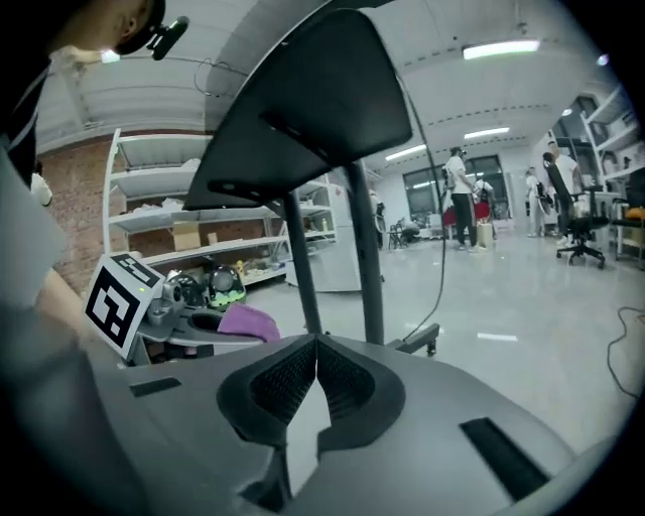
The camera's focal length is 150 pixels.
[INFO] the point at (381, 215) or the point at (246, 269) in front: The point at (246, 269)
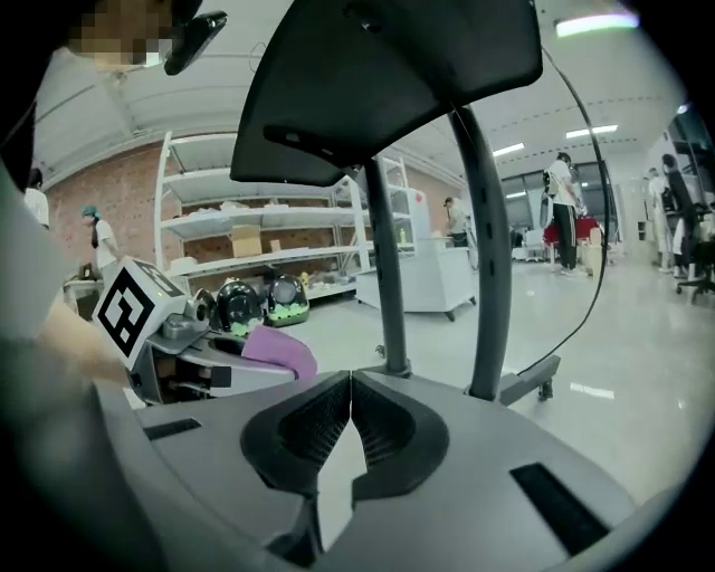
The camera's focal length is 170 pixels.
[INFO] the point at (247, 193) or the point at (440, 190) in front: The point at (247, 193)
